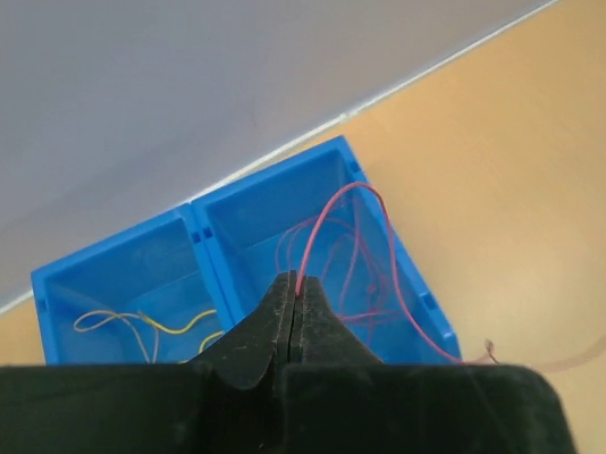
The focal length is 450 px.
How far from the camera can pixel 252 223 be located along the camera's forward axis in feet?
1.478

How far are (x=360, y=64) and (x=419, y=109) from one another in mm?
98

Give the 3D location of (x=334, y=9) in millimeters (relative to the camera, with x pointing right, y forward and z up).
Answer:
(30, 420, 205)

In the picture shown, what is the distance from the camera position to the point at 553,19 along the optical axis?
1.889 ft

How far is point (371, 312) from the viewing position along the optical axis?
443 millimetres

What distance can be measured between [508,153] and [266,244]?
0.296m

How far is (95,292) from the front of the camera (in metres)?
0.437

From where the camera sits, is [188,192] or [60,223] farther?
[188,192]

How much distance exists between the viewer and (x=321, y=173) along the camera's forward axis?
424mm

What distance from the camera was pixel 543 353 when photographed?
1.349ft

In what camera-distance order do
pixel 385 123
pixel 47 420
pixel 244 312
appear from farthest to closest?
pixel 385 123 > pixel 244 312 > pixel 47 420

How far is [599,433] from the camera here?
378mm

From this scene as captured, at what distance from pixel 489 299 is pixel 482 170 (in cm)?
15.0

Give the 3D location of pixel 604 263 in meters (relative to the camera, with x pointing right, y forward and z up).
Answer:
(0.306, 0.437, -0.037)

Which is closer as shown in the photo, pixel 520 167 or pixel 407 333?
pixel 407 333

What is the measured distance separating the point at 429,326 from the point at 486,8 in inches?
16.36

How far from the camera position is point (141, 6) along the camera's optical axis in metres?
0.327

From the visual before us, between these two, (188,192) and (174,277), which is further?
(188,192)

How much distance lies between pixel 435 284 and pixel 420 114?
0.713 ft

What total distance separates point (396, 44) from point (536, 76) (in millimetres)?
188

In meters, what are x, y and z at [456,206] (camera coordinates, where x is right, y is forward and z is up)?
(0.170, 0.485, 0.023)

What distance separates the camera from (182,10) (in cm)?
34.6

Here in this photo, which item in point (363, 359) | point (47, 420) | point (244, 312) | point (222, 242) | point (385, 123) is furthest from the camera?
point (385, 123)
